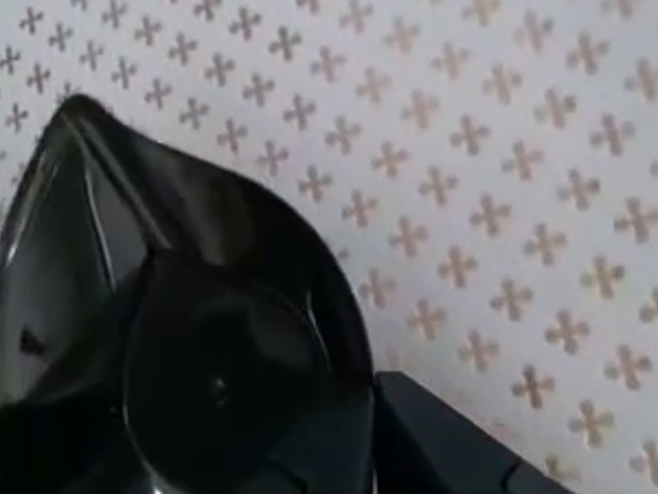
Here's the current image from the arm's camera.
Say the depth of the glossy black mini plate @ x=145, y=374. Its depth is about 12.6 centimetres.
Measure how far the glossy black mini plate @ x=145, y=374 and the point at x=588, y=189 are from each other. About 8.7 centimetres, straight-line.
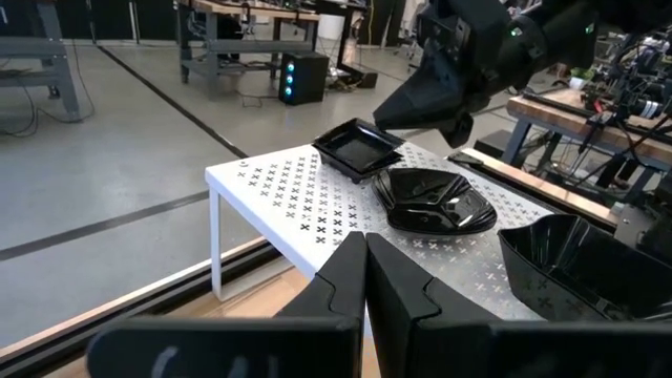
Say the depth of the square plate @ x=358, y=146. Its depth is about 34.0 centimetres.
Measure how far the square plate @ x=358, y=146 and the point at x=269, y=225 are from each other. About 13.6 centimetres, straight-line.
